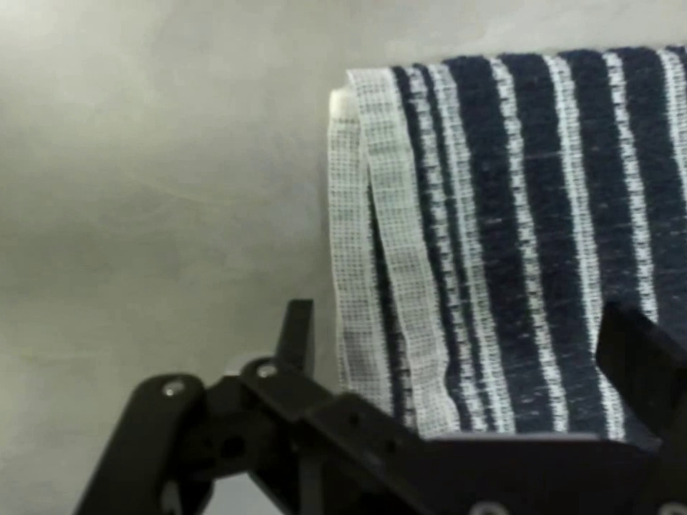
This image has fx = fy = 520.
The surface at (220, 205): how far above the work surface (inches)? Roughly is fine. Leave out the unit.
0
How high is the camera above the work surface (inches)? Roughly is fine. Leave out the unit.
7
